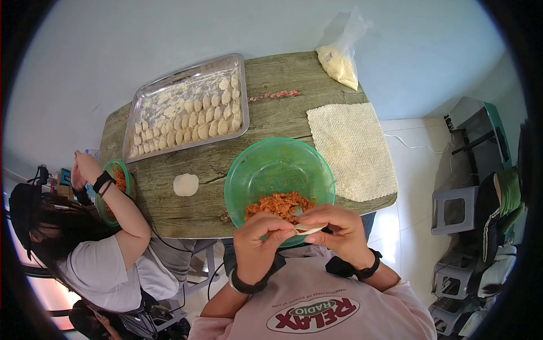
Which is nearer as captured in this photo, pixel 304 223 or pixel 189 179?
pixel 304 223

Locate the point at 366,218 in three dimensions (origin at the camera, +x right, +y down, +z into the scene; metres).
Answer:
(0.351, 0.199, 0.527)

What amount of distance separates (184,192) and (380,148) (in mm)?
584

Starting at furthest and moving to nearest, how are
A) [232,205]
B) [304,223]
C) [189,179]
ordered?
1. [189,179]
2. [232,205]
3. [304,223]

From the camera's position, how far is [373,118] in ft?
1.493

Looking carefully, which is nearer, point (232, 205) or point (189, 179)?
point (232, 205)

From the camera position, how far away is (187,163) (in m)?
0.486

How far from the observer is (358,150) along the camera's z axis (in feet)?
1.420

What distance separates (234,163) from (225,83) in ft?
0.998

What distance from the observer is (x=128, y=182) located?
0.412 meters

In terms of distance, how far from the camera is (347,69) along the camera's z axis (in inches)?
18.59

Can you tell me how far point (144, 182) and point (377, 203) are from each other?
72.8cm

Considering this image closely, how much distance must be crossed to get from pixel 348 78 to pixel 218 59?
454 millimetres

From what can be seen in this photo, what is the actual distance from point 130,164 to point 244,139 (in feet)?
1.522

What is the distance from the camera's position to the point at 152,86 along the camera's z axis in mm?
558

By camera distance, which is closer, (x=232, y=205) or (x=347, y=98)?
(x=232, y=205)

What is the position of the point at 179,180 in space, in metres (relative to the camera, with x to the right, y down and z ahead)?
(-0.262, 0.050, 0.469)

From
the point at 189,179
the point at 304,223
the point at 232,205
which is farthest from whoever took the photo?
the point at 189,179

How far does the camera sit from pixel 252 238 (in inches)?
8.78

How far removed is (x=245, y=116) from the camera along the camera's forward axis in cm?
44.5

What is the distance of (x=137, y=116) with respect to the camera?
0.542 meters

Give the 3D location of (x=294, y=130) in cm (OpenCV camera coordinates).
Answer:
(7.3, -9.0, 47.1)

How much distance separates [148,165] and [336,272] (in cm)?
62.5
